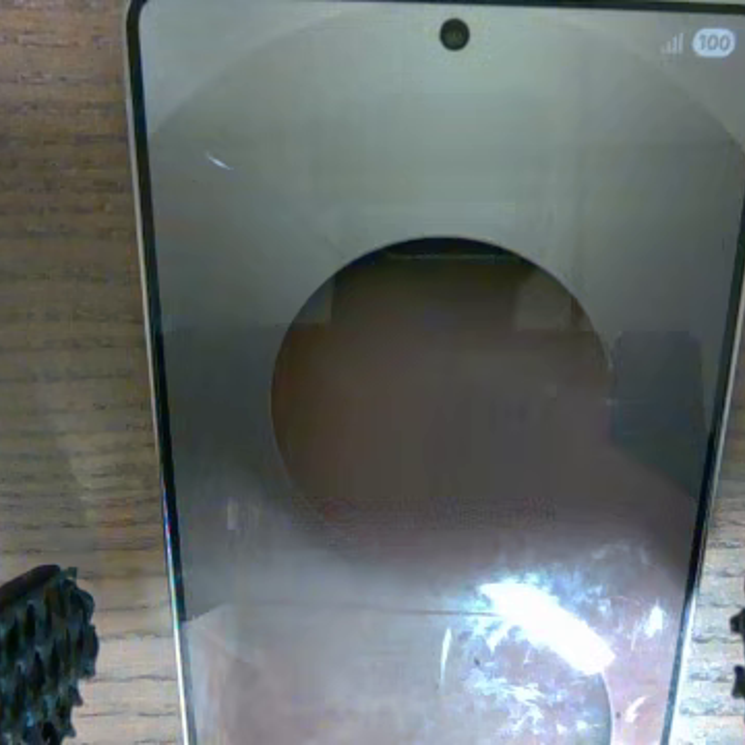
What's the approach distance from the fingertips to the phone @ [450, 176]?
0.014 metres
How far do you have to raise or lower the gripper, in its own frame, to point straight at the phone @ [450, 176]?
up: 0.057 metres
